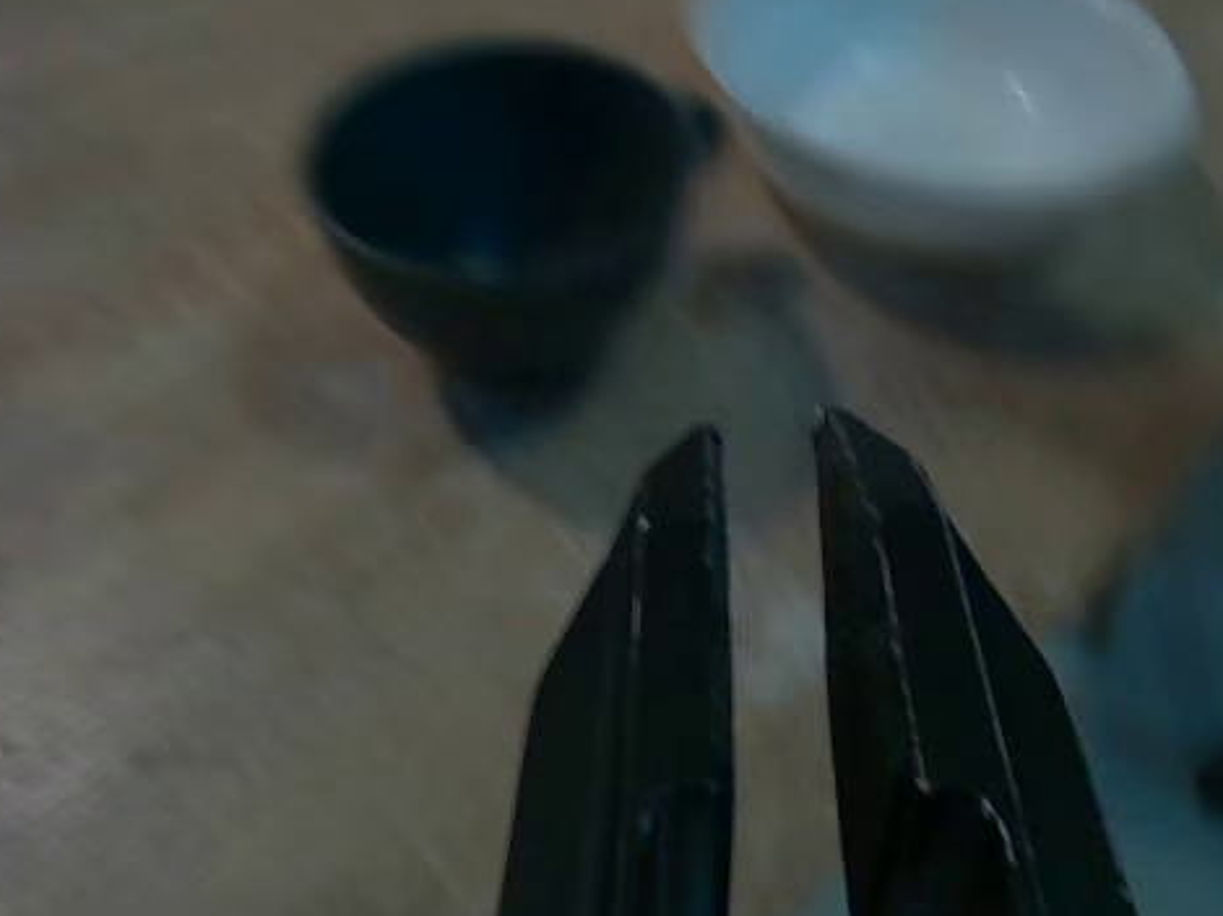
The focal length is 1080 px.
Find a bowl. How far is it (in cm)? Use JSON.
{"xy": [948, 87], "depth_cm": 37.5}
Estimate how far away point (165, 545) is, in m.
0.246
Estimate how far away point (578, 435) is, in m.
0.280
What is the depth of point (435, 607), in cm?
24.1
